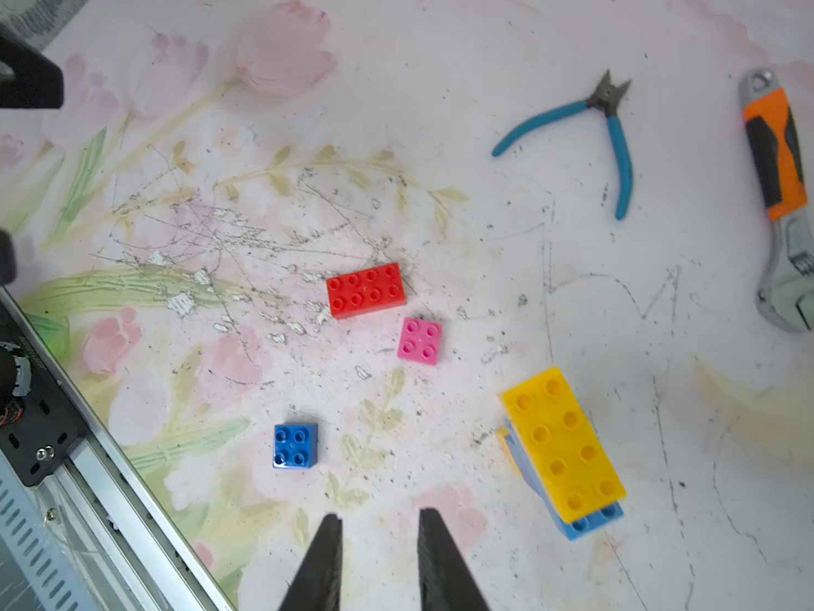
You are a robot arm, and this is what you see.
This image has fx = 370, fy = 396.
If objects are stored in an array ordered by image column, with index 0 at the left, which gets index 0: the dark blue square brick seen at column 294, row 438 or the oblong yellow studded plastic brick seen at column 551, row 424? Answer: The dark blue square brick.
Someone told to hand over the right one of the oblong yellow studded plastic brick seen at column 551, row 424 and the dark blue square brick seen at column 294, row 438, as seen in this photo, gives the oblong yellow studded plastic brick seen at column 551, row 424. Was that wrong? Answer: No.
